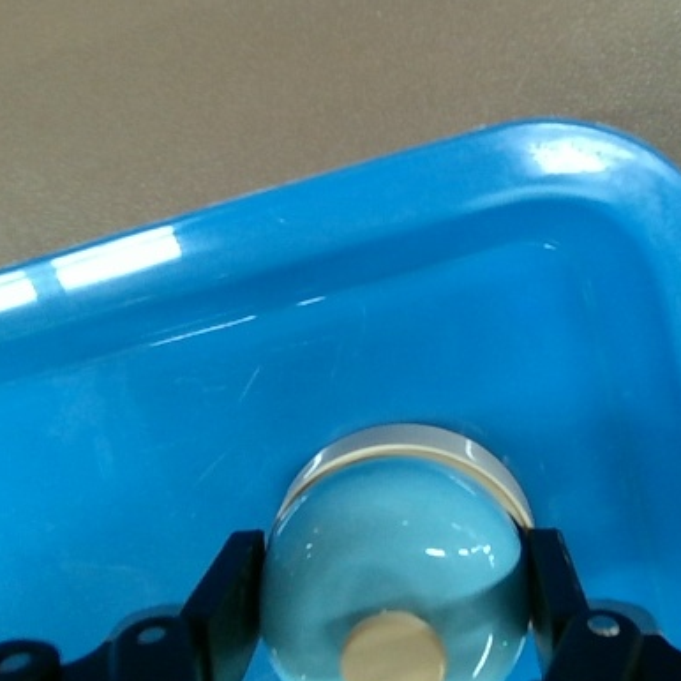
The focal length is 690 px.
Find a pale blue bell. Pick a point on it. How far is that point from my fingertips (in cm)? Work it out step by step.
Where the fingertips would meet: at (395, 558), depth ~ 16.4 cm
Pale blue bell: at (396, 561), depth ~ 12.5 cm
Ahead = object depth - fingertip depth = 12.5 - 16.4 = -3.9 cm
Right of the fingertips ~ 0.3 cm
Down from the fingertips ~ -1.3 cm
Distance = sqrt(ahead**2 + right**2 + down**2) = sqrt((-3.9)**2 + 0.3**2 + (-1.3)**2) = 4.1 cm
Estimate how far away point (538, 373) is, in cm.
15.7
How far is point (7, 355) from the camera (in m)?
0.15
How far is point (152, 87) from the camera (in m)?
0.15
